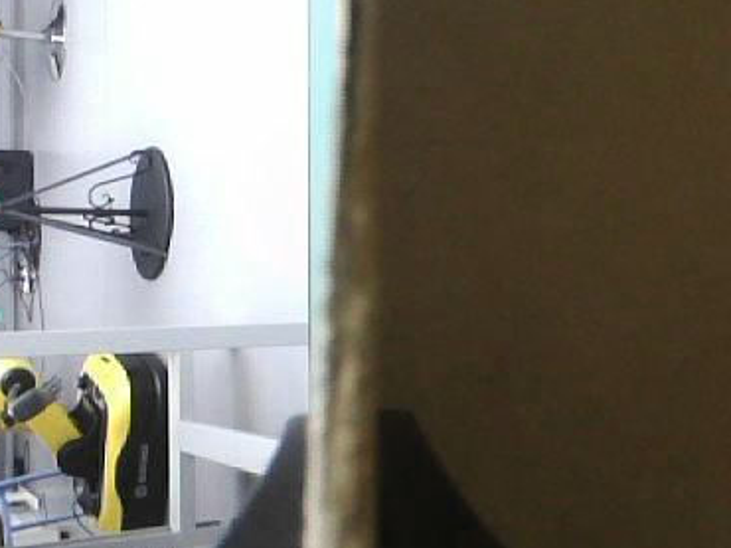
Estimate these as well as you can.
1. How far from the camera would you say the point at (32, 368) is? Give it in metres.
2.69 meters.
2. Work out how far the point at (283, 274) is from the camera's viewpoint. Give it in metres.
2.02 meters.
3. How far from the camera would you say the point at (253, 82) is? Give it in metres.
2.21 meters.
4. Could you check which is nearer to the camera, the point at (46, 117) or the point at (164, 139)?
The point at (164, 139).
